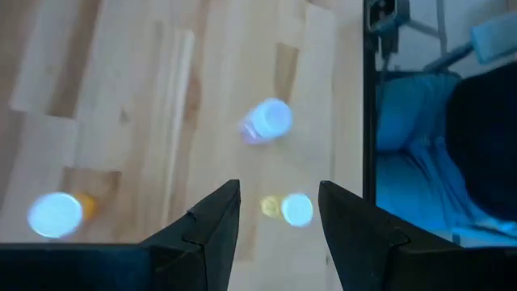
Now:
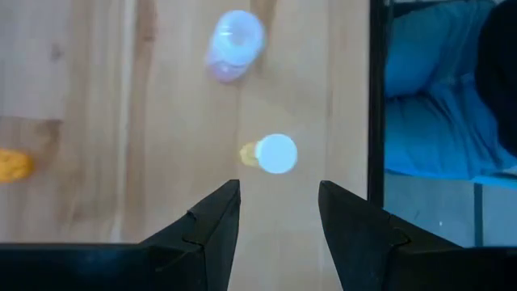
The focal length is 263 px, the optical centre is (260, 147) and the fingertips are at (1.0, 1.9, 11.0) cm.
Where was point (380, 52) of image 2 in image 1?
[372, 111]
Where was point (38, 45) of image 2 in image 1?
[111, 111]
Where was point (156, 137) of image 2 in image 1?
[196, 188]
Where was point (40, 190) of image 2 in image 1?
[99, 231]
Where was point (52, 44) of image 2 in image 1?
[122, 110]
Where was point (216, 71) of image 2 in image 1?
[248, 138]
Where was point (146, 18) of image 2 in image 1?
[194, 91]
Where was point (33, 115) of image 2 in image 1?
[100, 167]
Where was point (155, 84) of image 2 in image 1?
[197, 144]
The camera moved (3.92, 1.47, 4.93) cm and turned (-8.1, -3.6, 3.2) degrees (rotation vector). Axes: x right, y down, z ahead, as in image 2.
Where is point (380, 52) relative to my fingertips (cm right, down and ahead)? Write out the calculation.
In image 1: (372, 111)
Lens distortion: small
Without the rotation = (372, 111) rotated by (8.1, 3.6, -3.2) degrees = (393, 63)
Shift in x = 393 - 380 = 13 px
Pixels from centre = 393 - 260 = 133 px
Depth = (focal length · move right - pixels from centre · move ahead) / shift = (263 · 3.92 - 133 · 4.93) / 13 = (1030.96 - 655.69) / 13 = 375.27 / 13 = 28.9 cm
Right of the camera ≈ 13.3 cm
Down from the camera ≈ -10.5 cm
From the fingertips = (right, down, depth) - fingertips = (13.3, -10.5, 28.9) - (1.0, 1.9, 11.0) = (12.3, -12.4, 17.9) cm
If I closed now, would that point be between the fingertips? no
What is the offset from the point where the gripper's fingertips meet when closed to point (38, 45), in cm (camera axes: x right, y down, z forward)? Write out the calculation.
In image 1: (111, 111)
Lens distortion: small
Without the rotation = (111, 111) rotated by (8.1, 3.6, -3.2) degrees = (126, 82)
Shift in x = 126 - 38 = 88 px
Pixels from centre = 126 - 260 = -134 px
Depth = (focal length · move right - pixels from centre · move ahead) / shift = (263 · 3.92 - (-134) · 4.93) / 88 = (1030.96 - (-660.62)) / 88 = 1691.58 / 88 = 19.2 cm
Right of the camera ≈ -16.4 cm
Down from the camera ≈ -7.6 cm
From the fingertips = (right, down, depth) - fingertips = (-16.4, -7.6, 19.2) - (1.0, 1.9, 11.0) = (-17.4, -9.5, 8.2) cm
If I closed now, would that point be between the fingertips? no
